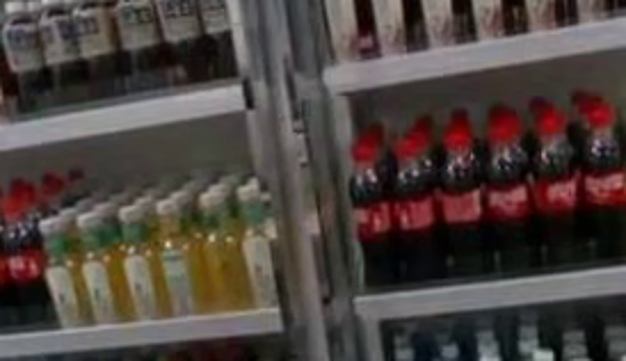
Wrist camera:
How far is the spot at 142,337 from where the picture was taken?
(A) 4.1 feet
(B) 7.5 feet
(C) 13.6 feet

(A) 4.1 feet

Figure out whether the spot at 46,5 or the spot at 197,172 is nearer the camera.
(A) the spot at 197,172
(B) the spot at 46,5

(B) the spot at 46,5

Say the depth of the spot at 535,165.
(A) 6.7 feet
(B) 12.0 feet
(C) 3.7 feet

(C) 3.7 feet

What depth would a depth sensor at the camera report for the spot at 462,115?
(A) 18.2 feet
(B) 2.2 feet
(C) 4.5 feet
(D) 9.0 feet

(C) 4.5 feet

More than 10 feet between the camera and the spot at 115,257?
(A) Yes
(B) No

(B) No

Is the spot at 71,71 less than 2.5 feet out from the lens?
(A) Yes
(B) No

(B) No

